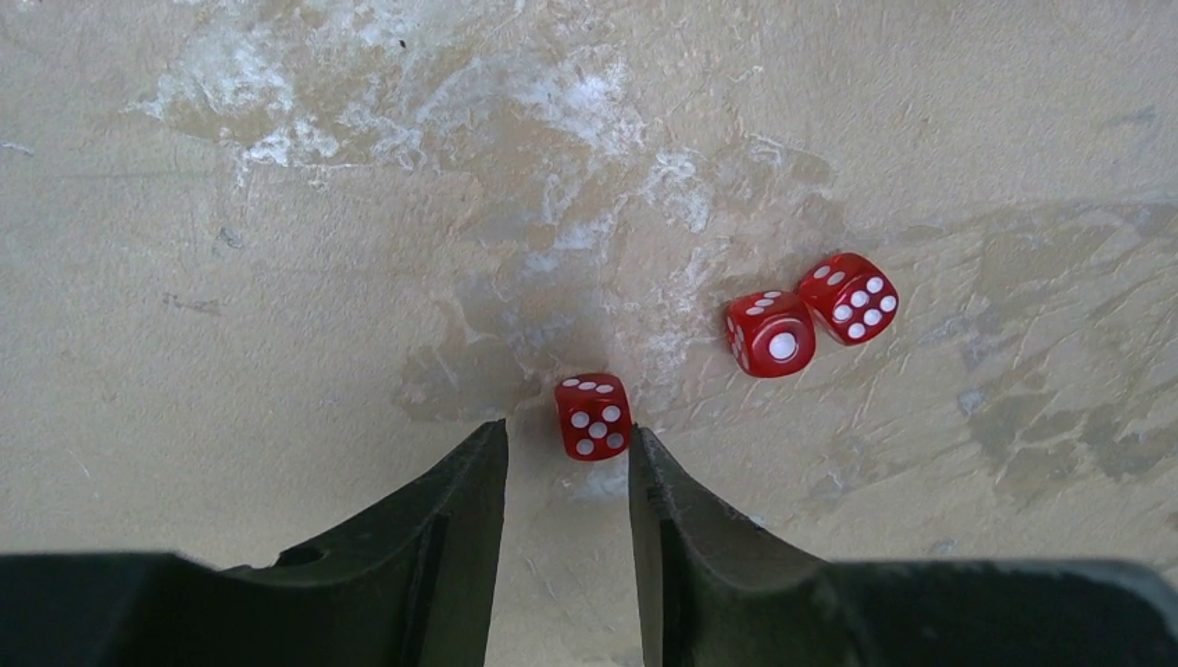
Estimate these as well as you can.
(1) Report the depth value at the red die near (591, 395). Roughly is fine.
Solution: 14 cm
